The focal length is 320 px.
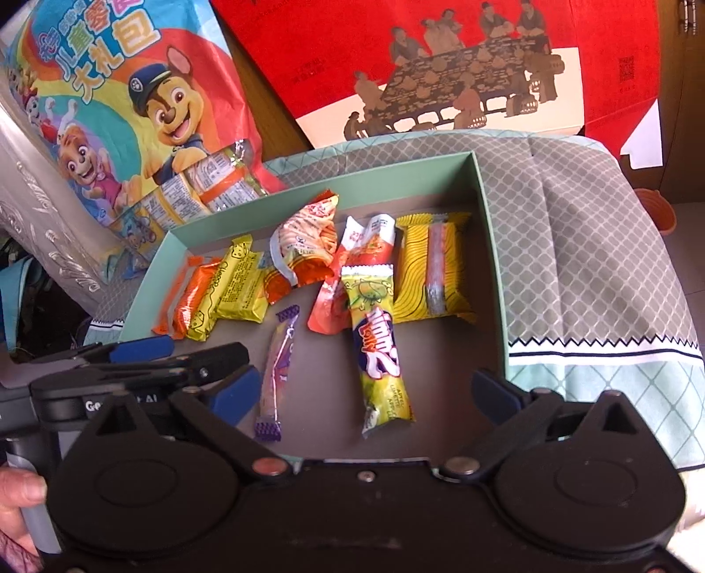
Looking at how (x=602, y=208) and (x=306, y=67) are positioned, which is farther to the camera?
(x=306, y=67)

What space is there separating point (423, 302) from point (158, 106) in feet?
1.271

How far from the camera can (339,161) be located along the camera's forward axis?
1.298 ft

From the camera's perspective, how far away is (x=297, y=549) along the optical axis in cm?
3.6

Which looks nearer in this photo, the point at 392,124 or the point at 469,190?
the point at 469,190

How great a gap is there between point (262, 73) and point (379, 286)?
29.2 cm

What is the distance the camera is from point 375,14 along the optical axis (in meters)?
0.245

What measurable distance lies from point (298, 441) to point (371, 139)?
33.8cm

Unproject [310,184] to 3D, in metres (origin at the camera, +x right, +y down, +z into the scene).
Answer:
(-0.052, -0.102, 0.303)

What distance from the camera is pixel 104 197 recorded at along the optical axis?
369 mm

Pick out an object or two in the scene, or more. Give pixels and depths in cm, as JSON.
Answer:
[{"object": "cartoon-dog gift bag", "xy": [132, 88], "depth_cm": 26.8}, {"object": "yellow wavy packet", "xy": [434, 269], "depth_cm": 23.8}, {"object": "grey patterned cloth", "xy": [573, 221], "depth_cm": 23.7}, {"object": "yellow-green lolly stick", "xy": [381, 348], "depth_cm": 21.1}]

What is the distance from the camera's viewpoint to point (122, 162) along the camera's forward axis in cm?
34.0

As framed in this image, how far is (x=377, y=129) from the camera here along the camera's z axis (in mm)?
372

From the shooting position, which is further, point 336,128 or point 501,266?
point 336,128

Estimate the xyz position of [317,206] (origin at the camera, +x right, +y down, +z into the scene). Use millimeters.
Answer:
(-42, -75, 284)

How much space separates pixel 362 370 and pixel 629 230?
0.852 feet

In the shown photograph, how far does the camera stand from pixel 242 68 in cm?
30.0

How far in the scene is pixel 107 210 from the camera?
0.381m
